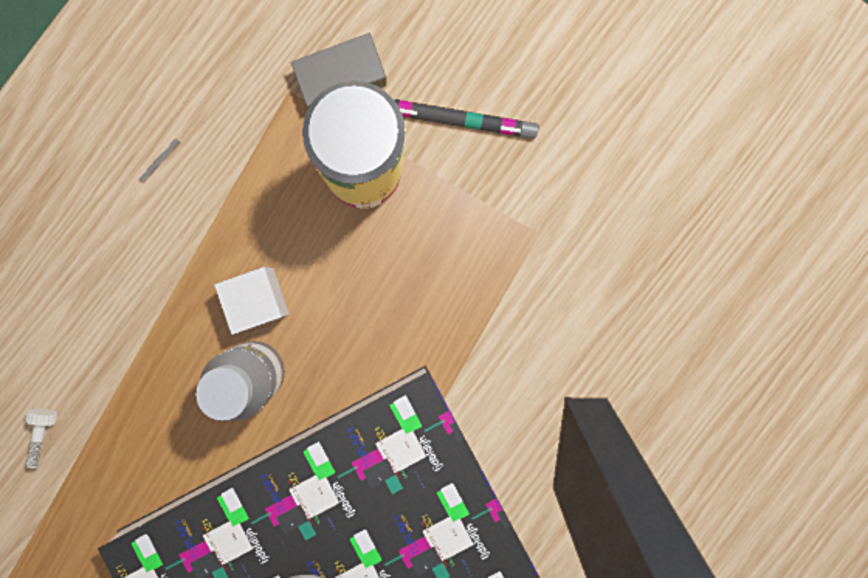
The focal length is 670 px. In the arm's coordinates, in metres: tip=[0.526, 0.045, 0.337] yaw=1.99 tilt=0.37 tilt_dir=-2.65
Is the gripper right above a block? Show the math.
Block: pixel (251, 299)
Going straight down, the gripper lands at: (359, 317)
Offset right in the image ≈ -0.069 m
Offset up in the image ≈ 0.012 m
Image right, in the arm's axes = (cos(yaw), sin(yaw)) = (cos(1.99), sin(1.99)) = (-0.407, 0.913)
Image up, in the arm's axes = (-sin(yaw), cos(yaw)) = (-0.913, -0.407)
Move = offset right · image right + offset up · image up = -0.069 · (-0.407, 0.913) + 0.012 · (-0.913, -0.407) = (0.017, -0.068) m
New position = tip + move = (0.526, 0.045) + (0.017, -0.068) = (0.543, -0.023) m
Length of the move = √(0.017² + (-0.068)²) = 0.070 m
Lined up (within 0.02 m)? 0.070 ≥ 0.02, so no
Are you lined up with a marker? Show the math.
Marker: pixel (468, 120)
Going straight down, the gripper lands at: (359, 317)
Offset right in the image ≈ 0.074 m
Offset up in the image ≈ 0.139 m
Image right, in the arm's axes = (cos(yaw), sin(yaw)) = (cos(1.99), sin(1.99)) = (-0.407, 0.913)
Image up, in the arm's axes = (-sin(yaw), cos(yaw)) = (-0.913, -0.407)
Move = offset right · image right + offset up · image up = 0.074 · (-0.407, 0.913) + 0.139 · (-0.913, -0.407) = (-0.157, 0.011) m
New position = tip + move = (0.526, 0.045) + (-0.157, 0.011) = (0.369, 0.056) m
Length of the move = √((-0.157)² + 0.011²) = 0.157 m
Lined up (within 0.02 m)? 0.157 ≥ 0.02, so no
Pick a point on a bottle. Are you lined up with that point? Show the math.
Bottle: pixel (241, 381)
Going straight down, the gripper lands at: (359, 317)
Offset right in the image ≈ -0.063 m
Offset up in the image ≈ -0.032 m
Image right, in the arm's axes = (cos(yaw), sin(yaw)) = (cos(1.99), sin(1.99)) = (-0.407, 0.913)
Image up, in the arm's axes = (-sin(yaw), cos(yaw)) = (-0.913, -0.407)
Move = offset right · image right + offset up · image up = -0.063 · (-0.407, 0.913) + (-0.032) · (-0.913, -0.407) = (0.055, -0.044) m
New position = tip + move = (0.526, 0.045) + (0.055, -0.044) = (0.581, 0.001) m
Length of the move = √(0.055² + (-0.044)²) = 0.070 m
Lined up (within 0.02 m)? 0.070 ≥ 0.02, so no
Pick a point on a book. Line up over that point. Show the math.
Book: pixel (341, 522)
Going straight down, the gripper lands at: (359, 317)
Offset right in the image ≈ -0.007 m
Offset up in the image ≈ -0.133 m
Image right, in the arm's axes = (cos(yaw), sin(yaw)) = (cos(1.99), sin(1.99)) = (-0.407, 0.913)
Image up, in the arm's axes = (-sin(yaw), cos(yaw)) = (-0.913, -0.407)
Move = offset right · image right + offset up · image up = -0.007 · (-0.407, 0.913) + (-0.133) · (-0.913, -0.407) = (0.124, 0.048) m
New position = tip + move = (0.526, 0.045) + (0.124, 0.048) = (0.650, 0.093) m
Length of the move = √(0.124² + 0.048²) = 0.133 m
Lined up to begin with (within 0.02 m)? 0.133 ≥ 0.02, so no
